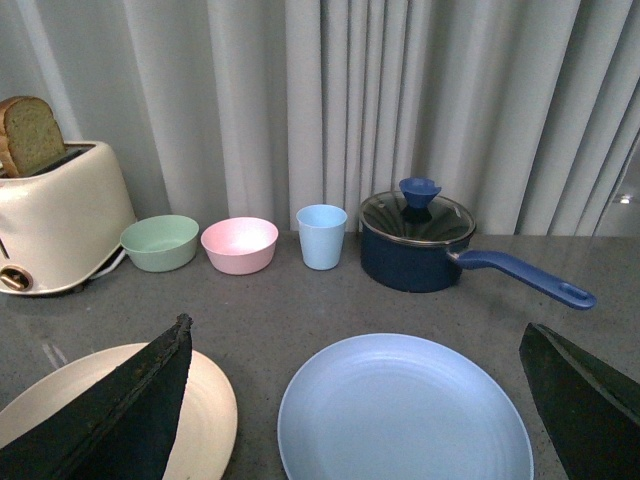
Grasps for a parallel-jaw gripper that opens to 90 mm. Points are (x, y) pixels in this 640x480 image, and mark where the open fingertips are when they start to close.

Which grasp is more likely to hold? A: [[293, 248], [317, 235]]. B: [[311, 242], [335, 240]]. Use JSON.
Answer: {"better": "A", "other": "too_narrow"}

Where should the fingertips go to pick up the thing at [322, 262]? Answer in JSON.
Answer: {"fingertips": [[295, 244], [350, 238]]}

